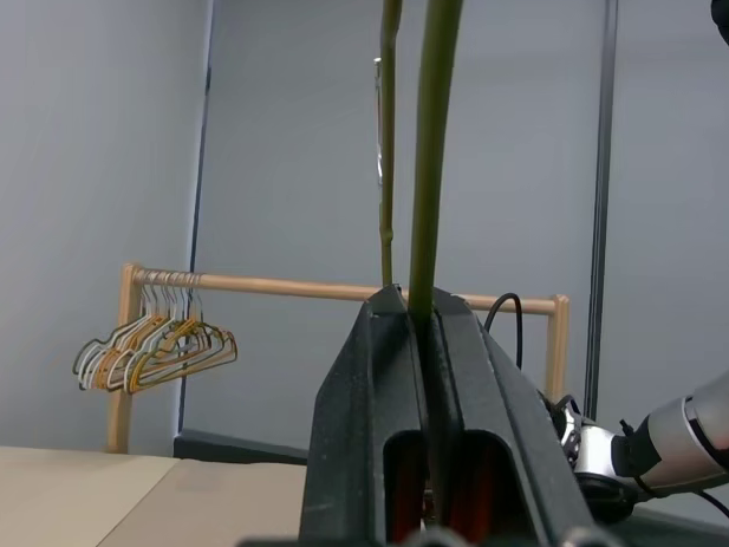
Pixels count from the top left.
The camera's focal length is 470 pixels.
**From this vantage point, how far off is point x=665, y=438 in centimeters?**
Roughly 37.5 cm

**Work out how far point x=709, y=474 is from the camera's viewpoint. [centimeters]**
Roughly 35.5 cm

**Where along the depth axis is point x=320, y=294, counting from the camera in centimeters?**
Roughly 81.1 cm

